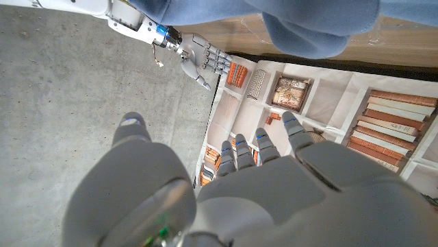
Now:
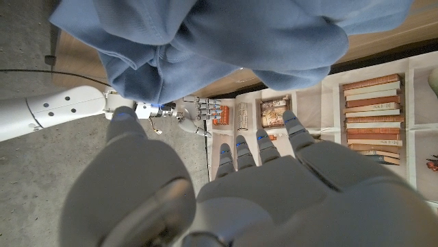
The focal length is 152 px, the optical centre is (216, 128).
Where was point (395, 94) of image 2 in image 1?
[421, 120]
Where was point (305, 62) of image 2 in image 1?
[311, 17]
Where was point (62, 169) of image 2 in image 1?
[76, 66]
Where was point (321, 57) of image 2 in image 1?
[330, 19]
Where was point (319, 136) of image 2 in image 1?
[321, 133]
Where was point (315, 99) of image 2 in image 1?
[336, 94]
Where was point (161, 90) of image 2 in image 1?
[166, 8]
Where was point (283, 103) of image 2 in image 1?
[302, 86]
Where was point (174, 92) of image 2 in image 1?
[178, 15]
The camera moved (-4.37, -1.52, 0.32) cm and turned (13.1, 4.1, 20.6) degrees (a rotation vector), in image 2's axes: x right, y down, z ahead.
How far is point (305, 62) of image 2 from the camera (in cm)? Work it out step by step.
Match in image 1: (311, 17)
Lens distortion: small, but non-square pixels can throw off triangulation
Estimated depth: about 14.0 cm
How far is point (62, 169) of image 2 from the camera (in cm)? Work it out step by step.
Match in image 1: (76, 66)
Lens distortion: small, but non-square pixels can throw off triangulation
Estimated depth: about 61.5 cm
